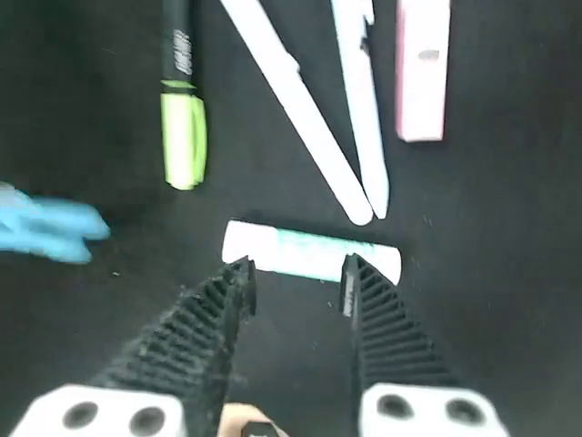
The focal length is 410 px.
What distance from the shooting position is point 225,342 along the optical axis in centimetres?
10.7

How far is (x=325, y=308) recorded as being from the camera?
0.216 metres

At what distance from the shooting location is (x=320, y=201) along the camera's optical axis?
0.200 metres

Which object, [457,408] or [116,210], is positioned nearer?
[457,408]

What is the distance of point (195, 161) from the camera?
187 mm

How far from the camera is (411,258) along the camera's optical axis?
0.683 feet

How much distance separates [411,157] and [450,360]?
124 millimetres

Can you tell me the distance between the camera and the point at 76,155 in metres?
0.195

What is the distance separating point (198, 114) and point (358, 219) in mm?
90

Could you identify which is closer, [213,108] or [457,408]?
[457,408]

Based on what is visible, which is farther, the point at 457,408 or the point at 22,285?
the point at 22,285

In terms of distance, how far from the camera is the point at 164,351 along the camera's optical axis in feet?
0.314

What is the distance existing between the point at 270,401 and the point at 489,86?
197mm

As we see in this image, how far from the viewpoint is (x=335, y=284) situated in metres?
0.212

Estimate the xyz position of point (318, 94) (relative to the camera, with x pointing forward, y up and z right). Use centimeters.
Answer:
(18.6, 5.4, 1.5)

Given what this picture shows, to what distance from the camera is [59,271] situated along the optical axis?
8.33 inches

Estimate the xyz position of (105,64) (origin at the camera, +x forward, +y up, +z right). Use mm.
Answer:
(183, 67, -80)

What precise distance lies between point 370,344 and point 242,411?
17.0 centimetres

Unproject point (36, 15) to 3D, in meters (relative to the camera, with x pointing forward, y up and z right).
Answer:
(0.178, 0.086, -0.108)

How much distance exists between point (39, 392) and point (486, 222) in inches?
10.18

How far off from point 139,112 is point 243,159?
5.2 centimetres
